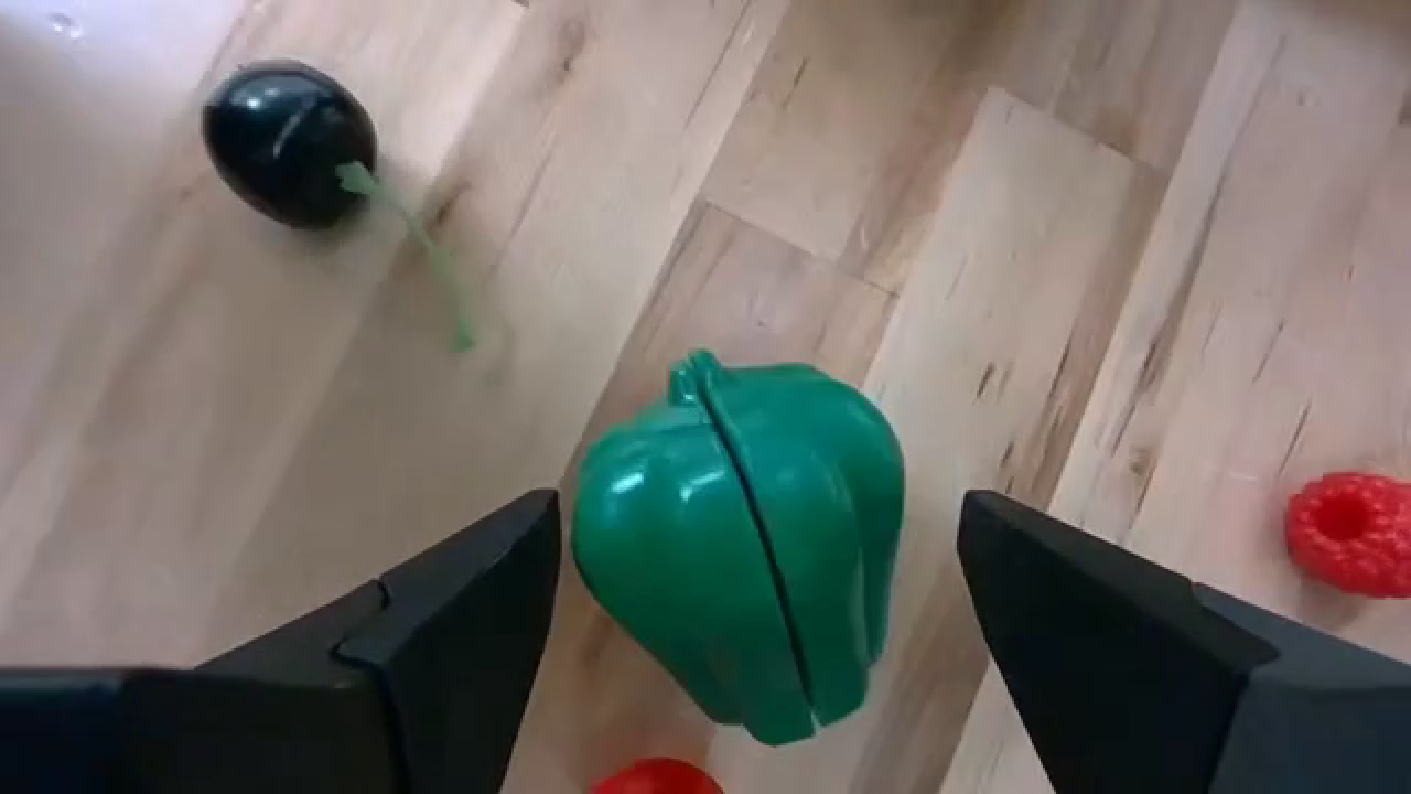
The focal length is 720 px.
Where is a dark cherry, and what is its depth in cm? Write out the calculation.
Location: (287, 124)
Edge pixels: (239, 195), (345, 89)
Apparent size = √((345 - 239)² + (195 - 89)²) = 150 px
True size ≈ 2.4 cm
Distance from the camera = focal length · true size / apparent size = 720 · 2.4 / 150 = 11.5 cm
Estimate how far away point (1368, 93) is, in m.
0.158
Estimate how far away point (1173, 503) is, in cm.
14.3
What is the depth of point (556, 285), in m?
0.131
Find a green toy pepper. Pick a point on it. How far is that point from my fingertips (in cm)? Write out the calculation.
Where the fingertips would meet: pixel (776, 528), depth ≈ 11.0 cm
Green toy pepper: pixel (737, 514), depth ≈ 8.8 cm
Forward = object depth - fingertip depth = 8.8 - 11.0 = -2.2 cm
Right of the fingertips ≈ -0.7 cm
Down from the fingertips ≈ -0.5 cm
Distance = √(forward² + right² + down²) = √((-2.2)² + (-0.7)² + (-0.5)²) = 2.4 cm
